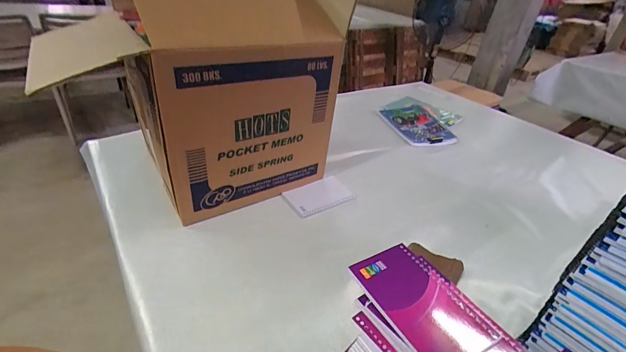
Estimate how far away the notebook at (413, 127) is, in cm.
98.9
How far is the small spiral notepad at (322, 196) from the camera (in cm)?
65.5
